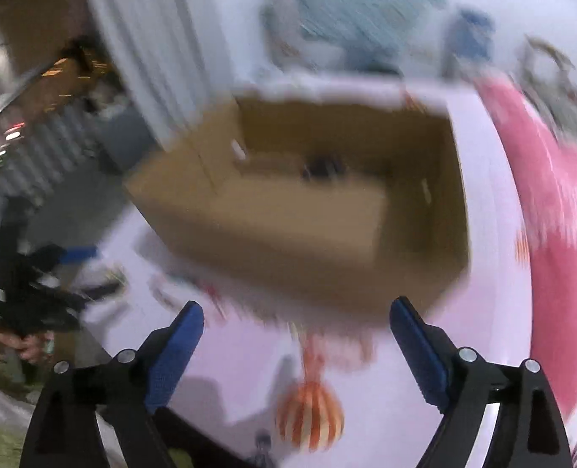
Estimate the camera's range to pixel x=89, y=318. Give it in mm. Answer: Roughly 269 mm.
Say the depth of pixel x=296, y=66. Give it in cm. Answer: It's roughly 169.1 cm from the lens.
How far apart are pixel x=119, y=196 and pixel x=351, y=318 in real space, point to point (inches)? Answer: 59.0 in or so.
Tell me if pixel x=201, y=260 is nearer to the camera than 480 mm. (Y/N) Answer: Y
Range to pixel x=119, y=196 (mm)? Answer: Pixel x=119, y=196 sits about 1265 mm away.
